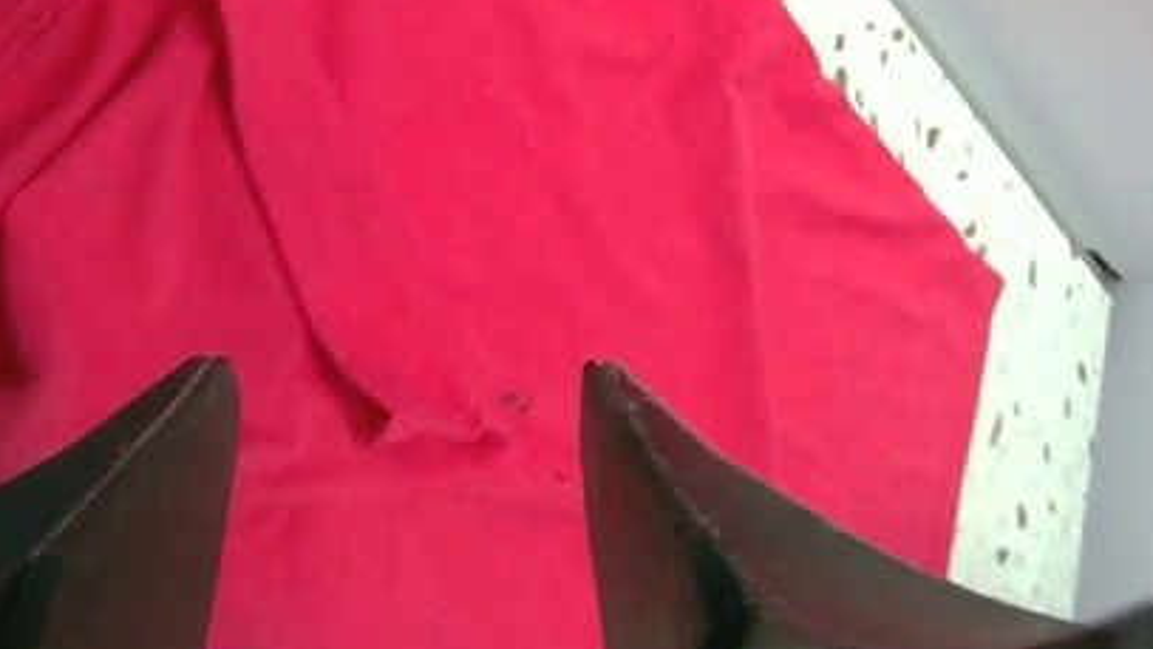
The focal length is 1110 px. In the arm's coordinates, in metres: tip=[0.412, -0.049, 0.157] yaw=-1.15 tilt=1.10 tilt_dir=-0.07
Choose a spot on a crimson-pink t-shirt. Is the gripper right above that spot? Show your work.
Crimson-pink t-shirt: at (355, 63)
Going straight down, the gripper lands at: (4, 337)
Gap right in the picture ~ 0.101 m
Gap up in the picture ~ 0.076 m
Picture right, in the arm's axes = (cos(yaw), sin(yaw)) = (cos(-1.15), sin(-1.15)) = (0.408, -0.913)
Picture up, in the arm's axes = (-sin(yaw), cos(yaw)) = (0.913, 0.408)
Move = gap right * picture right + gap up * picture up = 0.101 * (0.408, -0.913) + 0.076 * (0.913, 0.408) = (0.111, -0.061) m
Goal = tip + move = (0.412, -0.049) + (0.111, -0.061) = (0.523, -0.110) m
Length of the move = sqrt(0.111**2 + (-0.061)**2) = 0.127 m
Lined up (within 0.02 m)? 0.127 >= 0.02, so no
